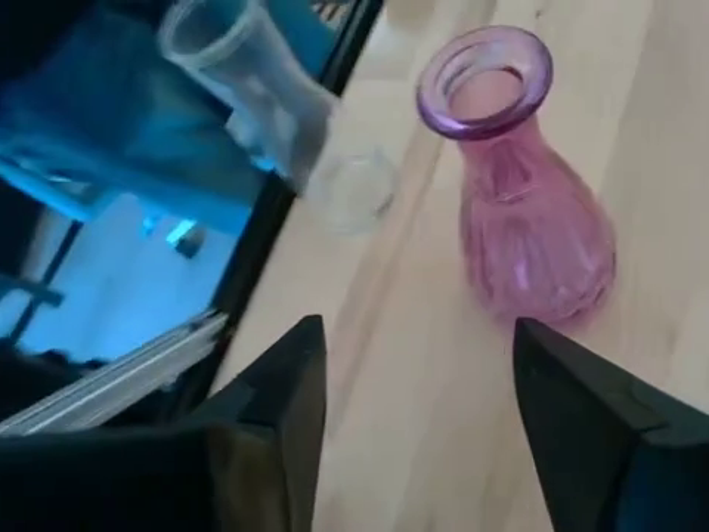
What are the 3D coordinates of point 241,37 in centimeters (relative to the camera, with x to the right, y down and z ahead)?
(-4.2, -8.6, 18.2)

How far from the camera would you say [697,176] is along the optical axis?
218mm

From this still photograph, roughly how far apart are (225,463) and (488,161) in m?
0.113

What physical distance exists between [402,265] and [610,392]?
0.696 feet

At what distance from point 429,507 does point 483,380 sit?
0.066 m

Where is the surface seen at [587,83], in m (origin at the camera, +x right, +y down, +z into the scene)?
(0.131, -0.103, 0.260)

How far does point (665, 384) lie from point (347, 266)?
0.176 metres

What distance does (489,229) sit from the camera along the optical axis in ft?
0.564

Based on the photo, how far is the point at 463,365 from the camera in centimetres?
24.2

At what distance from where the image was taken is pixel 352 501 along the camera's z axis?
0.245 metres

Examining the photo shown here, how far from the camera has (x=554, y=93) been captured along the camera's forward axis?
267 mm

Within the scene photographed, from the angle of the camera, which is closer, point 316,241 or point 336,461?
point 336,461

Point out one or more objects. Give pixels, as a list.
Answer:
- clear vase (269,111)

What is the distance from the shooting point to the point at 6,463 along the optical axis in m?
0.039

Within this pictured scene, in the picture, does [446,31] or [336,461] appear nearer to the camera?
[336,461]

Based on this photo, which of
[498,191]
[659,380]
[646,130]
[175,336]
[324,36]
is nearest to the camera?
[498,191]

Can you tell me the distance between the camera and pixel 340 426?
26.3 centimetres

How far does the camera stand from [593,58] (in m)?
0.263
